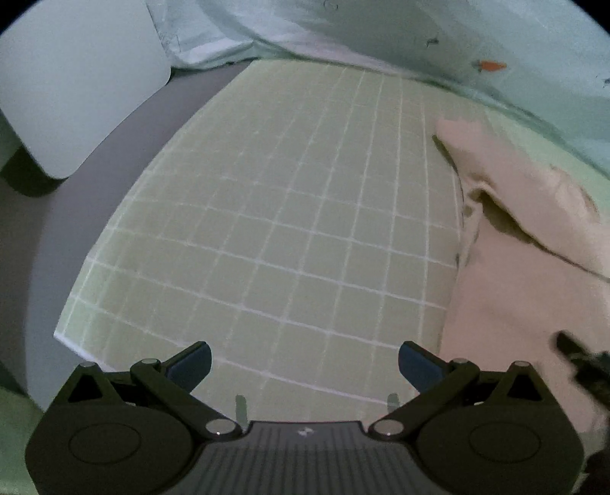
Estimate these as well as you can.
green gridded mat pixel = [285, 213]
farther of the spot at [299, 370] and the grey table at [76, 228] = grey table at [76, 228]
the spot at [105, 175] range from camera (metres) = 0.328
